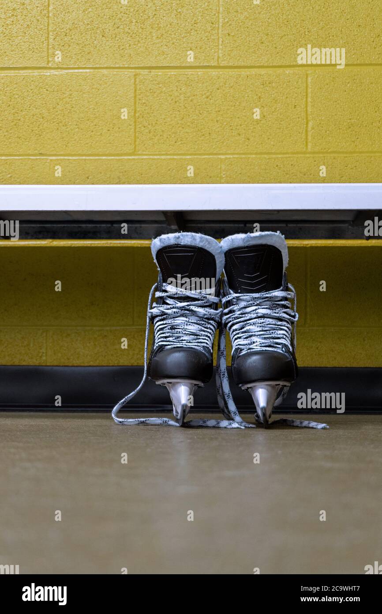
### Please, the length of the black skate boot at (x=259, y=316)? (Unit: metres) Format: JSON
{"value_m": 0.33}

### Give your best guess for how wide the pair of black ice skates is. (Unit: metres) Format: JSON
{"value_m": 0.25}

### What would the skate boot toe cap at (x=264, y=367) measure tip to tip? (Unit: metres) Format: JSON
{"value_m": 0.10}

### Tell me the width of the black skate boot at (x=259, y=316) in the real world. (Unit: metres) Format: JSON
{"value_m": 0.13}

